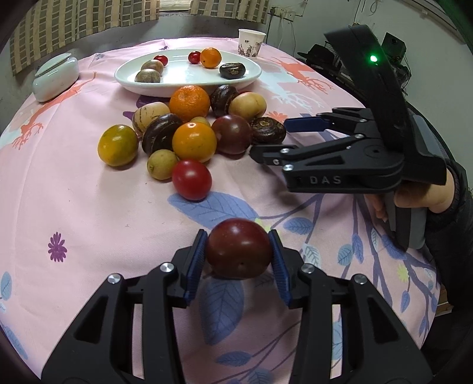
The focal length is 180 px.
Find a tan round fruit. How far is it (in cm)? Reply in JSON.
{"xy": [161, 162], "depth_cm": 13.4}
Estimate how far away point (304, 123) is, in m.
0.196
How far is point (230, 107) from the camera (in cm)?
19.1
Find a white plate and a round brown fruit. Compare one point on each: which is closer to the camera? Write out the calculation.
White plate: pixel (179, 73), depth ≈ 27.4 cm
Round brown fruit: pixel (239, 250), depth ≈ 9.4 cm
Depths: 9.4 < 27.4
Closer: round brown fruit
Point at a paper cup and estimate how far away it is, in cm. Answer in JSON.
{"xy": [250, 40], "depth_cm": 34.8}
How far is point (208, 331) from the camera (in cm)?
8.7
